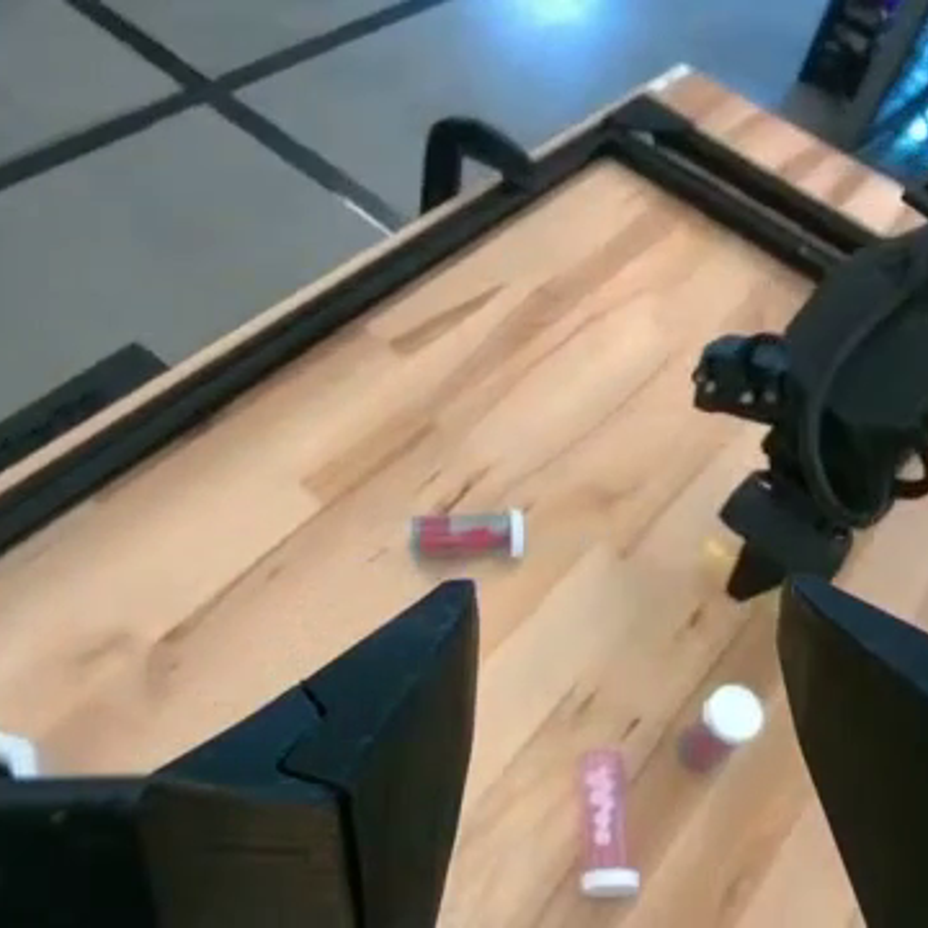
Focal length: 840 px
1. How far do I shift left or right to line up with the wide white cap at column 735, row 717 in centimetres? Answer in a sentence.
Lining my fingers up with the wide white cap at column 735, row 717 takes a sideways move of 7.5cm to the right.
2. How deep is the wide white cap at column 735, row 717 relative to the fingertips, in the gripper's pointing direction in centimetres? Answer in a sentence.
Looking down the gripper's axis, the fingertips are behind the wide white cap at column 735, row 717 by 23.0cm.
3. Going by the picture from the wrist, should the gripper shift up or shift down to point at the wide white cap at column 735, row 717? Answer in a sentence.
To point right at the wide white cap at column 735, row 717, the image-frame shift for the gripper is down.
